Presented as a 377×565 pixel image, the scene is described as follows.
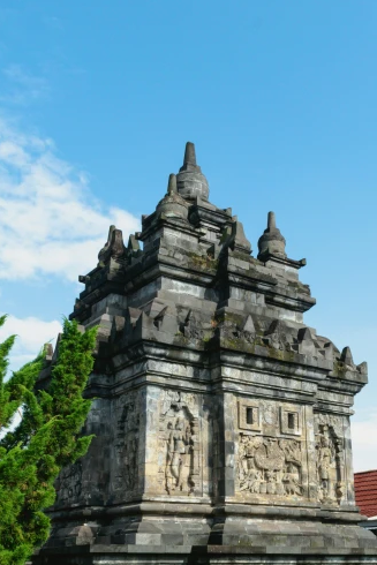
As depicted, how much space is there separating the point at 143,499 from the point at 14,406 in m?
3.55

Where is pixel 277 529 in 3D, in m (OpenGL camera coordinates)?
(1.54, -4.29, -12.18)

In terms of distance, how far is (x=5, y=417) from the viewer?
354 inches

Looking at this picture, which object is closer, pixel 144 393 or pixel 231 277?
pixel 144 393

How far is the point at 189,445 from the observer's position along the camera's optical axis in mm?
12521

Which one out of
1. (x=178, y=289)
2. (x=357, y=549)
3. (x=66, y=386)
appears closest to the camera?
(x=66, y=386)

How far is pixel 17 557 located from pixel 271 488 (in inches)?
223

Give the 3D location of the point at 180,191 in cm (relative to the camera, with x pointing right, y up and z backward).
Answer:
(-19, 217, -1722)

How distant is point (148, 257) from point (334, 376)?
15.8ft

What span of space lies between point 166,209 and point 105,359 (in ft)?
11.7

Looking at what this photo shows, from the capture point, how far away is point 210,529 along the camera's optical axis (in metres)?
11.9

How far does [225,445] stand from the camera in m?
12.4

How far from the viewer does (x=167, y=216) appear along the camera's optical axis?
14.9m

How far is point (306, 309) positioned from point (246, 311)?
2.48 metres

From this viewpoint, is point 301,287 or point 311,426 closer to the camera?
point 311,426

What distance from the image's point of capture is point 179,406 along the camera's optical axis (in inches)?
497

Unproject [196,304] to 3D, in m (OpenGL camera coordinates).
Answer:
(0.17, -0.46, -14.40)

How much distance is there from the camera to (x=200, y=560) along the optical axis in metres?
10.7

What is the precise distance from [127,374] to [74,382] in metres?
3.15

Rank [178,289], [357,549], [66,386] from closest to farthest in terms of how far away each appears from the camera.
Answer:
[66,386], [357,549], [178,289]

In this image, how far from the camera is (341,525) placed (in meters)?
14.2

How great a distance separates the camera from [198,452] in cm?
1251

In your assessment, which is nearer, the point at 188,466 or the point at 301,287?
the point at 188,466
